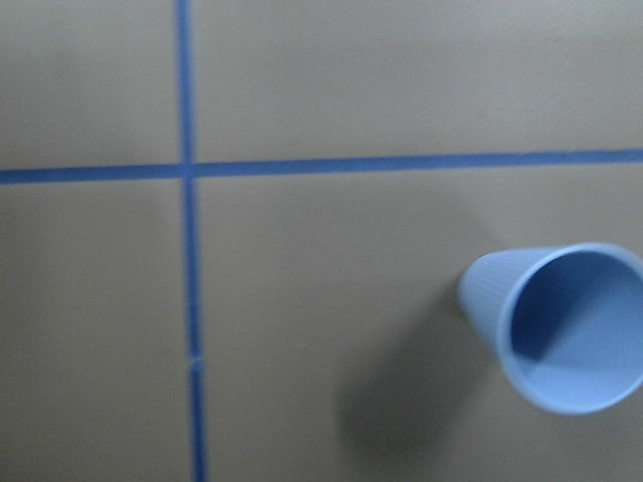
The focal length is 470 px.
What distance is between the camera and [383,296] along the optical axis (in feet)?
1.101

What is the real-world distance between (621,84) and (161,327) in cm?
36.9

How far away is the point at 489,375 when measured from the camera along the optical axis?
342 mm

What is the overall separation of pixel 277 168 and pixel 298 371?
146 millimetres

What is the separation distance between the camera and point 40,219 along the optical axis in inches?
12.78

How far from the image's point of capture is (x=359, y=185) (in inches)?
12.96

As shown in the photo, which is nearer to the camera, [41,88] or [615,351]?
[615,351]

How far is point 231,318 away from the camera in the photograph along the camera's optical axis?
1.095ft

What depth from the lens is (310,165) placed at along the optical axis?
327 millimetres

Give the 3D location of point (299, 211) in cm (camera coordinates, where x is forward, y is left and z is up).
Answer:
(32.9, 1.6, 2.3)

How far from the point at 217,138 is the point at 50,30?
5.23 inches

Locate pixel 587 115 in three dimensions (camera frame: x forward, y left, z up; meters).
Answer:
(0.330, -0.188, 0.090)

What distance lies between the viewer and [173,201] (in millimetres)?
326

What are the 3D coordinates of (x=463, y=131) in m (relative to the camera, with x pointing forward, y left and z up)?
(0.328, -0.099, 0.079)

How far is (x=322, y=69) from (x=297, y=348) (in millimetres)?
197

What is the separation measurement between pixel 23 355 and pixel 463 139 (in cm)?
34.8

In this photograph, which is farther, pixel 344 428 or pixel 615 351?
pixel 344 428

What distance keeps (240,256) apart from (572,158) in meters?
0.246

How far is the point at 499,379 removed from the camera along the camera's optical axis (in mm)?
342

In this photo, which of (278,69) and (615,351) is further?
(278,69)

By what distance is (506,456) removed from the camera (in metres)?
0.347
